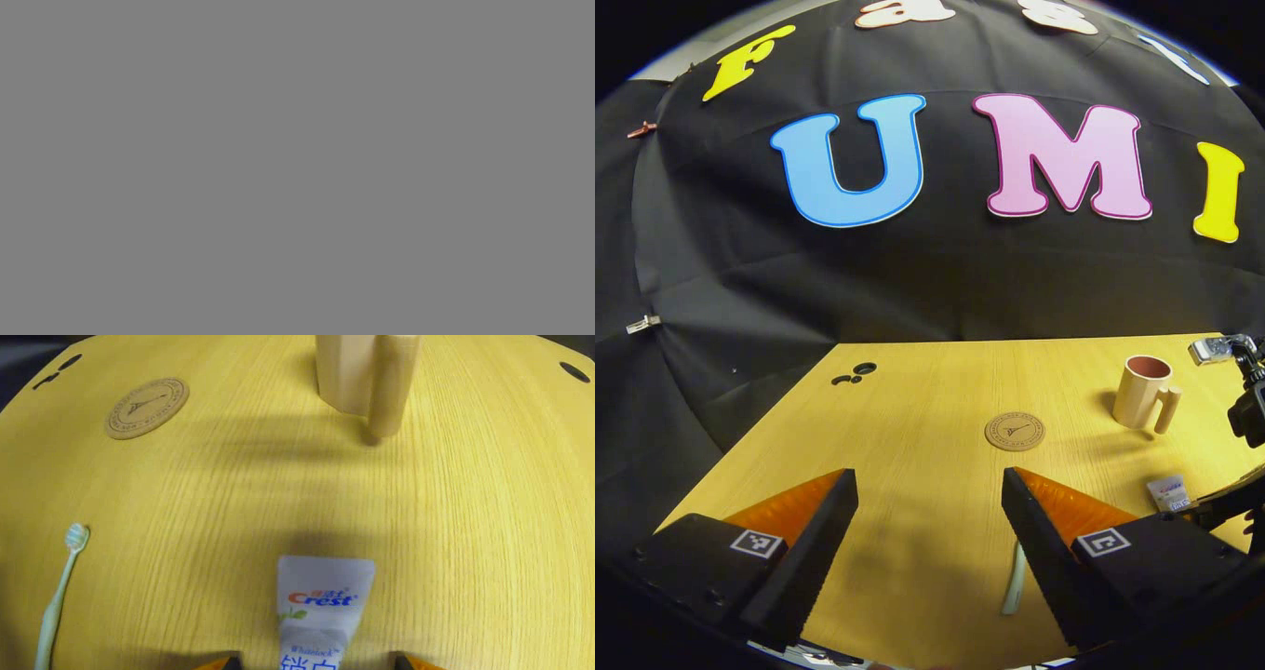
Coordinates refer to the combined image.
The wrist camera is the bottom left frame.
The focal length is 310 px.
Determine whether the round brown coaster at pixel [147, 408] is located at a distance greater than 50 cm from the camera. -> No.
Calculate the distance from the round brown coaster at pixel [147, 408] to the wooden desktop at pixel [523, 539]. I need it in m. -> They're about 0.337 m apart.
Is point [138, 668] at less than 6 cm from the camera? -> No.
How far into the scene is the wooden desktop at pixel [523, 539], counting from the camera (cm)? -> Maybe 16.0 cm.
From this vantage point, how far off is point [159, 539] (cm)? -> Around 18.5 cm.
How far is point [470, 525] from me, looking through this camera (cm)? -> Approximately 17.0 cm.
